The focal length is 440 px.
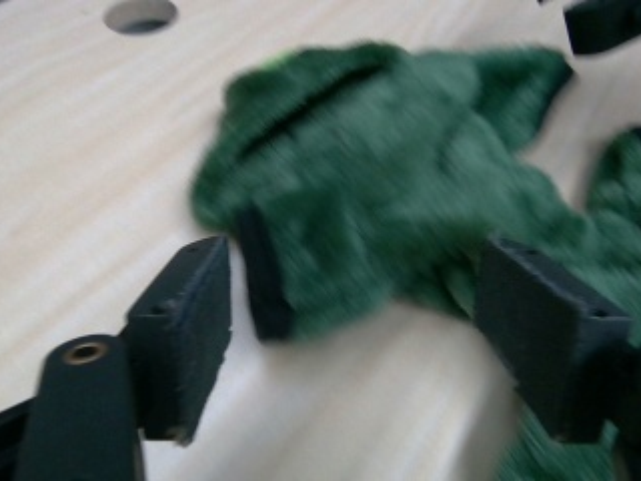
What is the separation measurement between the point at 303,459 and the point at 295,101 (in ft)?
0.48

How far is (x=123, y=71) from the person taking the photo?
0.879 ft

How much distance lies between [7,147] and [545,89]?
0.29m

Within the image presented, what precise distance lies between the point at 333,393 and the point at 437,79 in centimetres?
13.4

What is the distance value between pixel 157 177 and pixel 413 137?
13.2 cm

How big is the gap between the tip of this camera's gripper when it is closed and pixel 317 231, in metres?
0.04

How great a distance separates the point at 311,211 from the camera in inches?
5.94

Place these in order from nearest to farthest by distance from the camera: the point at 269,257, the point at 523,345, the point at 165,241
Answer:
the point at 523,345
the point at 269,257
the point at 165,241

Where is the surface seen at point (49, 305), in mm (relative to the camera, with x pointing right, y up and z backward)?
(-115, -28, -182)

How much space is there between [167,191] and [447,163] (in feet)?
0.45

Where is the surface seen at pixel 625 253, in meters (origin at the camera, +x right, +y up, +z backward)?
(0.129, -0.005, -0.183)

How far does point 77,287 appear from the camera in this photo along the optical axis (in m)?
0.19

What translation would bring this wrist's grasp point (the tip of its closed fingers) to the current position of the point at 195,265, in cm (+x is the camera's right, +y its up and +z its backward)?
(-3.2, 0.3, 3.1)

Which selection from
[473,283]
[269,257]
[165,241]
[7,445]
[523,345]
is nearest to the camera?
[7,445]

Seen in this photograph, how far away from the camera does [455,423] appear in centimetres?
16.5

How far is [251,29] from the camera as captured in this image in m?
0.30

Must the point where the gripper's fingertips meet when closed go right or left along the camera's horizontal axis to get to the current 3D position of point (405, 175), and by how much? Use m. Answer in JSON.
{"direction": "right", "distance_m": 0.022}

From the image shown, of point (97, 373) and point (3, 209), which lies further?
point (3, 209)

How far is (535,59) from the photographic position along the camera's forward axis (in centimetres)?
23.1

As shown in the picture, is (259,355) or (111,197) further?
(111,197)

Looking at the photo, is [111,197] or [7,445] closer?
[7,445]

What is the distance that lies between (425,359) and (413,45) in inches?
8.59

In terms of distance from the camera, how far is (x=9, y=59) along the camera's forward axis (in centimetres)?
26.9

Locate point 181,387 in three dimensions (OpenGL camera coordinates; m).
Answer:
(-0.022, -0.023, -0.067)

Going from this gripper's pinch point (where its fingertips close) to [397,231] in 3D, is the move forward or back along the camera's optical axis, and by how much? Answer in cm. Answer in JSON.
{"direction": "forward", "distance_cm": 3.1}

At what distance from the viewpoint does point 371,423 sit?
0.535ft

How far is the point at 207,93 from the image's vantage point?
0.853ft
